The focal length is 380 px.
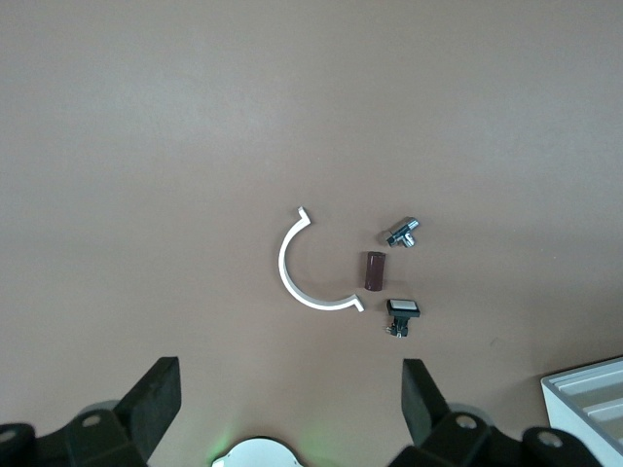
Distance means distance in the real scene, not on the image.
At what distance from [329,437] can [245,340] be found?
25.0 centimetres

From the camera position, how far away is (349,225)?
0.62 metres

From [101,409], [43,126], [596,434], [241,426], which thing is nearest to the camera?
[101,409]

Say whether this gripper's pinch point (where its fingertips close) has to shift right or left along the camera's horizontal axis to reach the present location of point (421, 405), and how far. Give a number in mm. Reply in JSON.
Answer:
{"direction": "right", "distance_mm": 45}

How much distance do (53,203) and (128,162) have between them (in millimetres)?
150

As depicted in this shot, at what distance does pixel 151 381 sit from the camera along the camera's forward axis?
128mm

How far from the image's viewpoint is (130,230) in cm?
63.2

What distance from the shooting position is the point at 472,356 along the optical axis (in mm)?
670

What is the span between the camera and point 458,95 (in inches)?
22.78

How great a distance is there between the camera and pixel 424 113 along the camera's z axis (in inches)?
23.03

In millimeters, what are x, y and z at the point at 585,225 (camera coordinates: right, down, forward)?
(448, -21, 618)

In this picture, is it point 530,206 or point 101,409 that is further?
point 530,206

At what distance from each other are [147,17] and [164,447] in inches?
29.67

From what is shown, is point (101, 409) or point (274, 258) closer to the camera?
point (101, 409)

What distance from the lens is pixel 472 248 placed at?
0.63 metres

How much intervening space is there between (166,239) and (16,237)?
10.27 inches

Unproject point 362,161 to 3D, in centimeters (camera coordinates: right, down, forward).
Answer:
(7.7, -12.1, 60.2)

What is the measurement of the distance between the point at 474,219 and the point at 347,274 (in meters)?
0.23

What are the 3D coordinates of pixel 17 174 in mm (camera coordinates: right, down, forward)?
(-490, -104, 615)

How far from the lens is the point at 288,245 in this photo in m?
0.63

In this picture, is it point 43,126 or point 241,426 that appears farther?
point 241,426

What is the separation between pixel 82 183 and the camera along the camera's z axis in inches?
24.30

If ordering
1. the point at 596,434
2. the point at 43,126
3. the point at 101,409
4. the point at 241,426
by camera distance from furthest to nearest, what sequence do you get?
the point at 241,426 → the point at 43,126 → the point at 596,434 → the point at 101,409

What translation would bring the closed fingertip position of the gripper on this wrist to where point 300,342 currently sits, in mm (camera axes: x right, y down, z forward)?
(-15, 125, 506)

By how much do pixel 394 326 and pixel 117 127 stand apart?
1.833ft

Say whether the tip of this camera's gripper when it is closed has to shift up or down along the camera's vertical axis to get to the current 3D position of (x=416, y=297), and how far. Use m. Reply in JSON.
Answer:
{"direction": "down", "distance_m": 0.040}

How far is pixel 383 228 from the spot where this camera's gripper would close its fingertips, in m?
0.48
